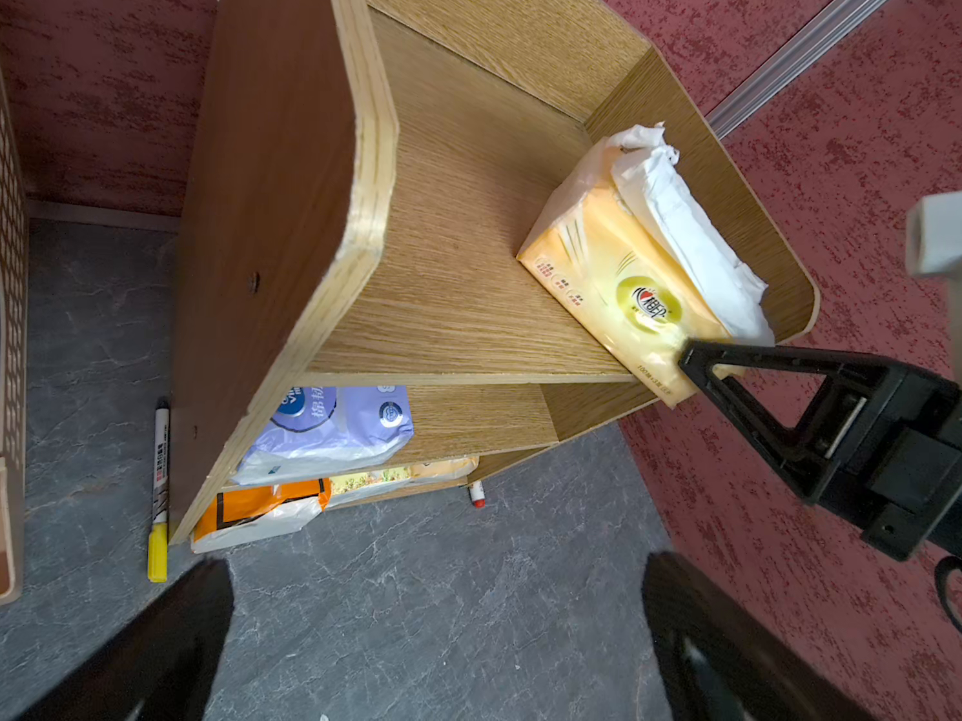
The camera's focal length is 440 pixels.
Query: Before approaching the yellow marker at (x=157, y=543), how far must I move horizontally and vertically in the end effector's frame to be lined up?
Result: 22.6 cm to the left, 21.2 cm down
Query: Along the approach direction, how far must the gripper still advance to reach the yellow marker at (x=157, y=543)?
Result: 17.8 cm
